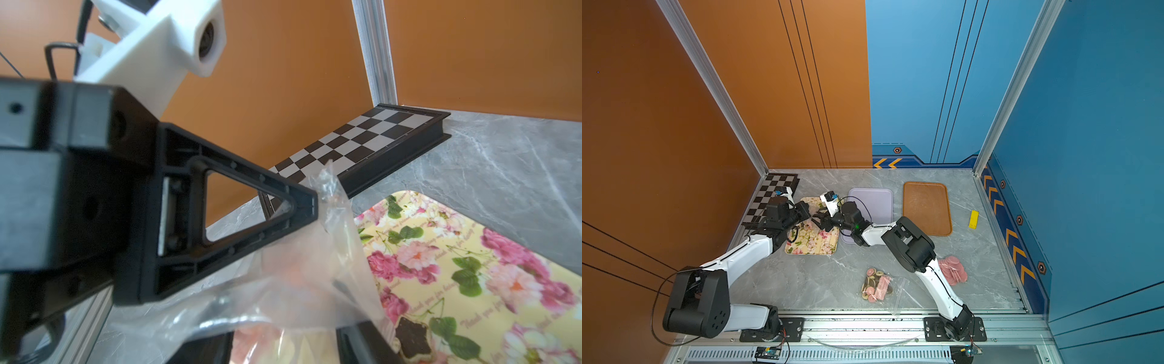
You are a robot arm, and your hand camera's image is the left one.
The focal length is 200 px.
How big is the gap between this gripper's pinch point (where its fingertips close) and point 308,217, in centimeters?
3.5

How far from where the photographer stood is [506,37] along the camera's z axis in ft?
0.949

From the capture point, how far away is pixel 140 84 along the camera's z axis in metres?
0.095

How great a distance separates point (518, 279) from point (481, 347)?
6.2 cm

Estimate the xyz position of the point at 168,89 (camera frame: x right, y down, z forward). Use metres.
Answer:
(-0.064, -0.045, 0.112)

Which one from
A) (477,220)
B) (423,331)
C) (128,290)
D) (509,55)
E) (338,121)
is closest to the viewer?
(128,290)

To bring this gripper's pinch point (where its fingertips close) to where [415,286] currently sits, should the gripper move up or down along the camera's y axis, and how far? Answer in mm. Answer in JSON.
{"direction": "down", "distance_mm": 41}

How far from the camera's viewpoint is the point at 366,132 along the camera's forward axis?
36.7cm

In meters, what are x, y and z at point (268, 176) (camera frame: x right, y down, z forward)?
(-0.008, 0.000, 0.099)

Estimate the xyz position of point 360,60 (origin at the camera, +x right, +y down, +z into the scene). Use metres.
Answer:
(0.184, -0.265, 0.495)

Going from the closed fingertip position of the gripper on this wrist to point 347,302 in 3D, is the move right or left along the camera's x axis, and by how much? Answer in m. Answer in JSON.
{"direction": "right", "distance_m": 0.023}

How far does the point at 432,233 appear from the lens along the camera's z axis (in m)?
0.215

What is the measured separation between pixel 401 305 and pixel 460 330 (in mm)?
39

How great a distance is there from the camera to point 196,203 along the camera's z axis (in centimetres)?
8.8

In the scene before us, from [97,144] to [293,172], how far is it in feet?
1.072

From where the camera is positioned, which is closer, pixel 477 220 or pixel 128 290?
pixel 128 290

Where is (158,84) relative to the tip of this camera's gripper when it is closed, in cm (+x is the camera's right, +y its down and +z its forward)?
(-6.5, -9.5, 1.0)

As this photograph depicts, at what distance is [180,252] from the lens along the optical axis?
0.080 metres

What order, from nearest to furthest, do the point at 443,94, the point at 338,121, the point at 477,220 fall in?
1. the point at 477,220
2. the point at 443,94
3. the point at 338,121

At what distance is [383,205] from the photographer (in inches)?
10.15

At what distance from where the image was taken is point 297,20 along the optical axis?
423 mm

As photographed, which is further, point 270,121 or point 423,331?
point 270,121

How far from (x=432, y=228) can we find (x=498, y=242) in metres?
0.051

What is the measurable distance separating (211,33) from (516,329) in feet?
0.876

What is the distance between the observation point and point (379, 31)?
45.4cm

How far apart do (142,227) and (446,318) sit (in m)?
0.215
